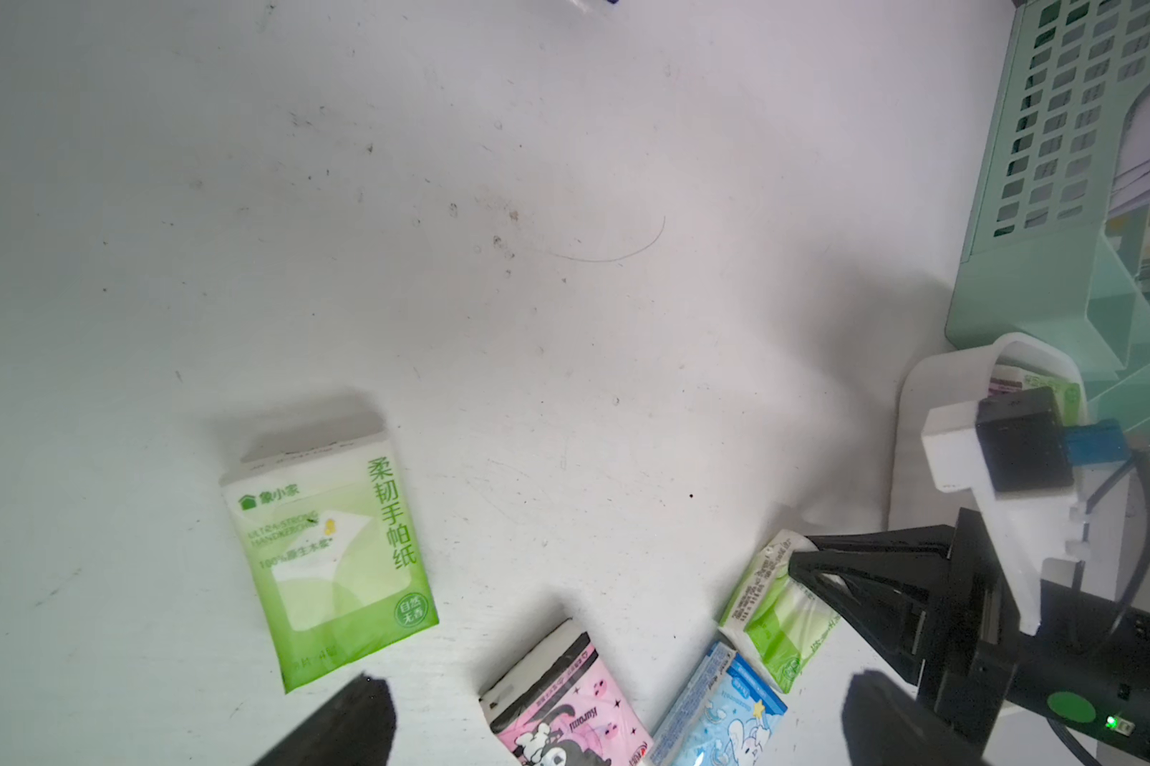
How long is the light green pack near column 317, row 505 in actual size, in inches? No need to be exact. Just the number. 3
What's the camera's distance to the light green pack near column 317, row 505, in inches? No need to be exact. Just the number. 7
